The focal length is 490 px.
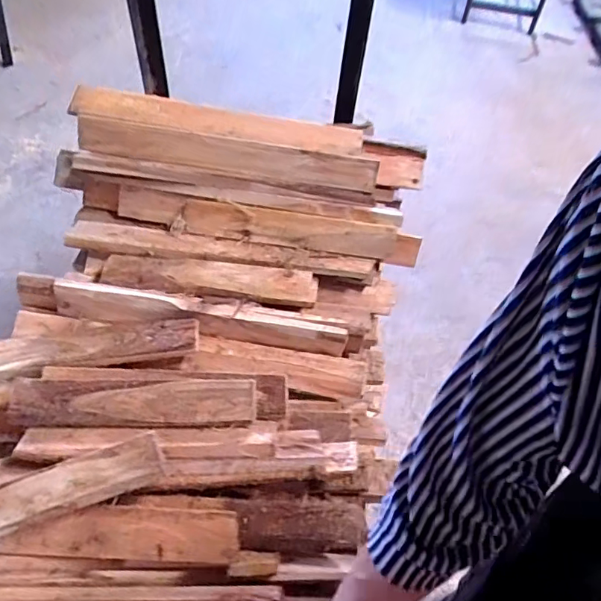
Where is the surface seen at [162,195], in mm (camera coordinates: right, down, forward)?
(-228, -172, 811)

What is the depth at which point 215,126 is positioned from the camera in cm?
83.5

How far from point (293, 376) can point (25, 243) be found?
131.2cm

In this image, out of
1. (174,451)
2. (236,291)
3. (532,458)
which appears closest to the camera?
(532,458)

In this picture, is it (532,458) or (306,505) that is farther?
(306,505)

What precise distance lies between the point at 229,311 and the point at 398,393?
0.823 meters

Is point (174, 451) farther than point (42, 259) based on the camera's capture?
No

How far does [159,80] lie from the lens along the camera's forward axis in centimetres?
105.3

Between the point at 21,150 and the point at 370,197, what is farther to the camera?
the point at 21,150

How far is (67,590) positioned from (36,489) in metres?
0.111

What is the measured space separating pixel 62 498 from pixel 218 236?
43.3 cm

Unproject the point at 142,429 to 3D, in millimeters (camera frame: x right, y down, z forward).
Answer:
(-193, 159, 605)

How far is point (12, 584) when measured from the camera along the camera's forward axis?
532mm

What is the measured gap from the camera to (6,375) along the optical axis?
65.6 centimetres

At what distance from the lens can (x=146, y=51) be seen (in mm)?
1023

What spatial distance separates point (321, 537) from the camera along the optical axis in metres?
0.590

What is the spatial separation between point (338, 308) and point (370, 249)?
4.25 inches

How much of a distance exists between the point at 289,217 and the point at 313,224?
4.1 cm

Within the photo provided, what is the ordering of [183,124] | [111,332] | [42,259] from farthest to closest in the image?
1. [42,259]
2. [183,124]
3. [111,332]

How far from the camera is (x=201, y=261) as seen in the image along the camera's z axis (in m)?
0.761

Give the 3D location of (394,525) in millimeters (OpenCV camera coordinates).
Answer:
(72, 174, 381)

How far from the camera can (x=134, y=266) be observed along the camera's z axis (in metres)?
0.754

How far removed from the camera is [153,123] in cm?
82.3
